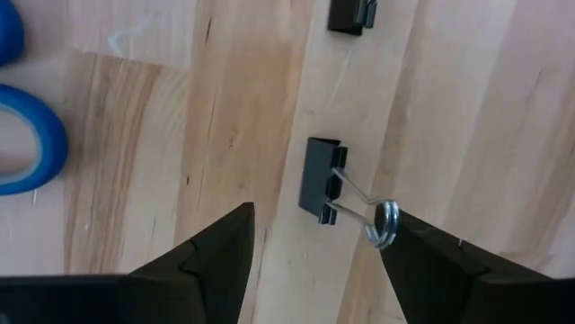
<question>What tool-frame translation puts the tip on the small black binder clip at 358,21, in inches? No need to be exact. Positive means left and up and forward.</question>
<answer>(-1, 3, 1)</answer>
